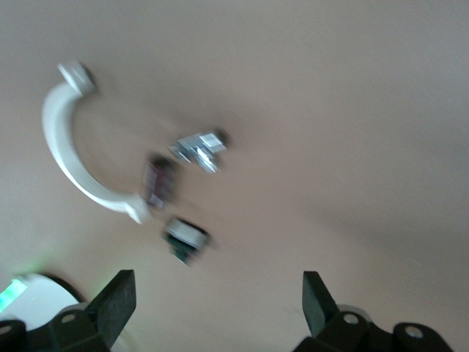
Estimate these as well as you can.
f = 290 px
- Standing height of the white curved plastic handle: 2.3 centimetres.
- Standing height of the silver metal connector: 2.1 centimetres.
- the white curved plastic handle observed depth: 34.0 centimetres.
